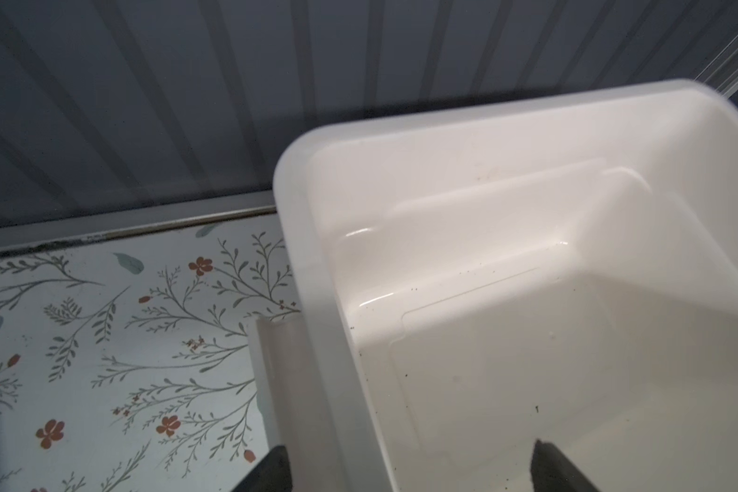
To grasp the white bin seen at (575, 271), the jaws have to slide right.
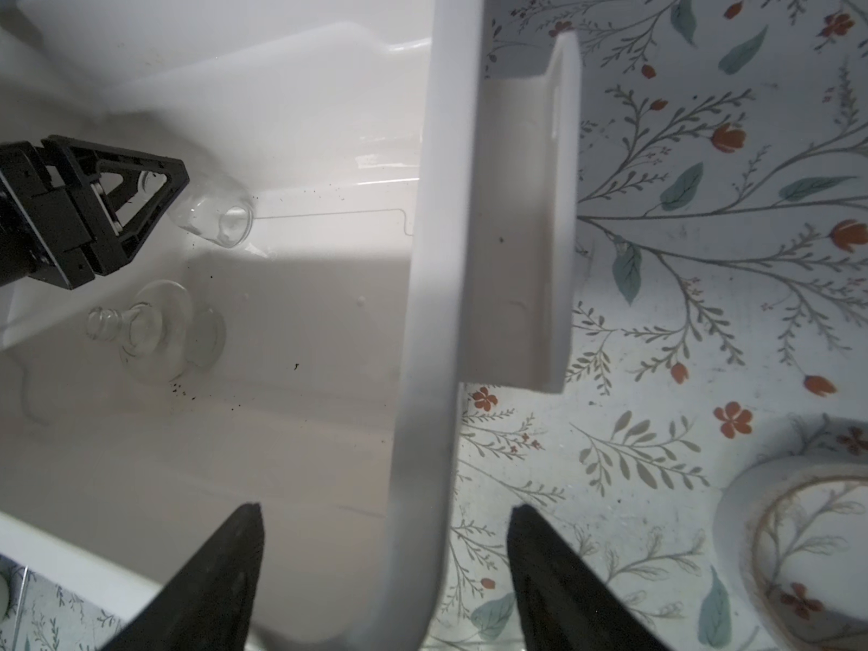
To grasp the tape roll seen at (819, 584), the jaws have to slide right.
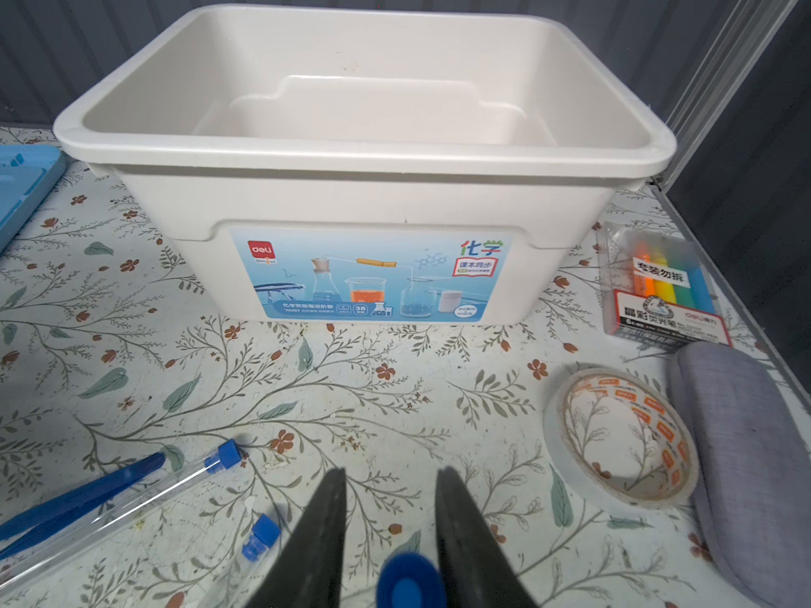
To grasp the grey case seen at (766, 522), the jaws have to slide right.
